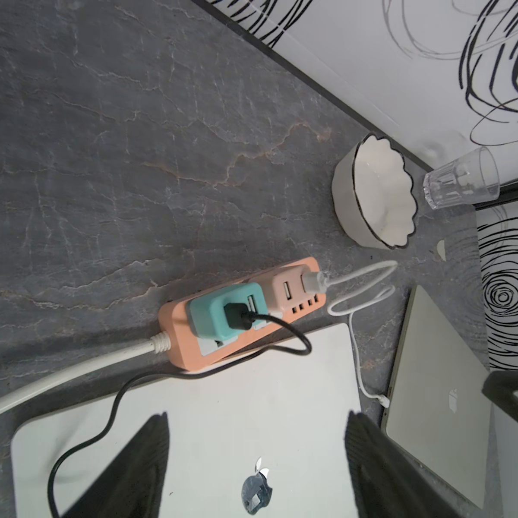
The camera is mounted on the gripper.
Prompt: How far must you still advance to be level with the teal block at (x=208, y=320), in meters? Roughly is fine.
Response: roughly 0.08 meters

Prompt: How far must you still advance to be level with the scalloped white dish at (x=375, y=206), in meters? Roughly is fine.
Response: roughly 0.34 meters

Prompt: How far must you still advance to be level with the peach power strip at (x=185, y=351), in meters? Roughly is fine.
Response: roughly 0.09 meters

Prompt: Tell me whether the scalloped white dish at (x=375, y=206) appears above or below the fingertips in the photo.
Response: above

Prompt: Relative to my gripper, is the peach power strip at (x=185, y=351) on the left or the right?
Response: left

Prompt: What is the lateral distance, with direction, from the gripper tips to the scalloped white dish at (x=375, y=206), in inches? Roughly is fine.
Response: 7 inches to the right

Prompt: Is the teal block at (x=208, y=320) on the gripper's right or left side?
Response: left

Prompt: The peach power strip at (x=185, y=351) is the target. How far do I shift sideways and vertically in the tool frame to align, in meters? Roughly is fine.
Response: 0.05 meters to the left / 0.06 meters down

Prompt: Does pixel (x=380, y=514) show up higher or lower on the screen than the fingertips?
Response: lower

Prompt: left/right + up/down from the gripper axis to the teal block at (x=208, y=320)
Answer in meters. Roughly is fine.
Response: 0.03 meters to the left / 0.02 meters down

